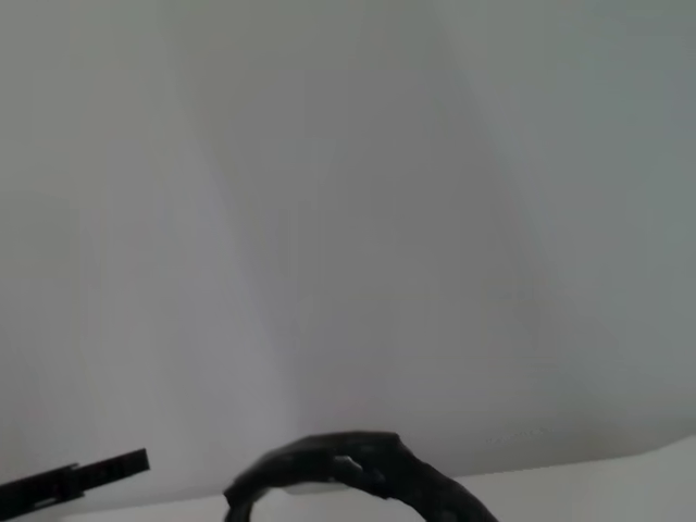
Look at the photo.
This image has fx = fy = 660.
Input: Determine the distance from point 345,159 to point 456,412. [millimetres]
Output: Around 227mm, point to point.
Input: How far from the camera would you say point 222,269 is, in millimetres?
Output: Roughly 613mm.
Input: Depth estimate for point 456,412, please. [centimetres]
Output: The depth is 54.4cm.
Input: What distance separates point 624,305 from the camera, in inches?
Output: It's about 18.4in away.
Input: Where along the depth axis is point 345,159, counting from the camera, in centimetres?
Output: Roughly 53.2cm from the viewpoint.
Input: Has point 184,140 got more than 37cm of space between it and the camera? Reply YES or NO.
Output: YES
